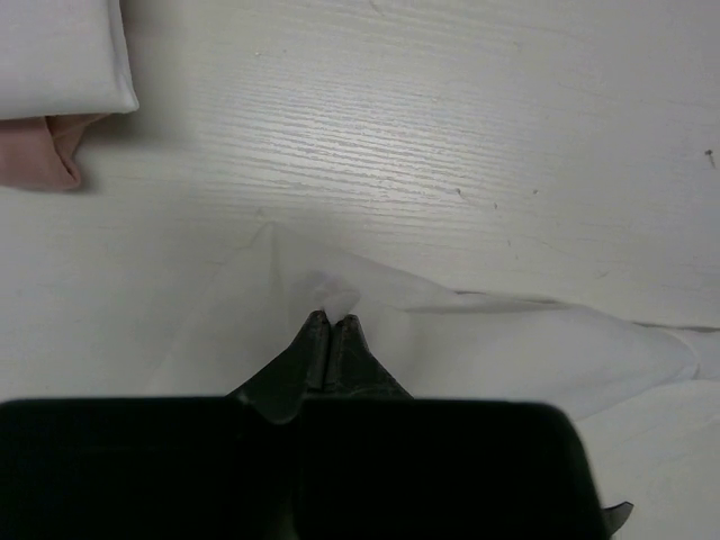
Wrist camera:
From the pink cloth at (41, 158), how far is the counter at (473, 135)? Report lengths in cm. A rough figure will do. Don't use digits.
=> seventeen centimetres
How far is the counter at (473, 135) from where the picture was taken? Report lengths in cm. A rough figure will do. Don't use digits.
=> twenty centimetres
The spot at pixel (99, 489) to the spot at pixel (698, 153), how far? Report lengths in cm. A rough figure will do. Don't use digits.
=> twenty-six centimetres
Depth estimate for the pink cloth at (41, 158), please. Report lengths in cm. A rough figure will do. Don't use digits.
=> sixteen centimetres
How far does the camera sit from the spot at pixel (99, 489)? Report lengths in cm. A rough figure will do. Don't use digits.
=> three centimetres
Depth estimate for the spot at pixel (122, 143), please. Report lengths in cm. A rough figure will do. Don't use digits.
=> nineteen centimetres
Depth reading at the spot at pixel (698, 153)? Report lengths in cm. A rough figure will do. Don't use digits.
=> twenty-one centimetres
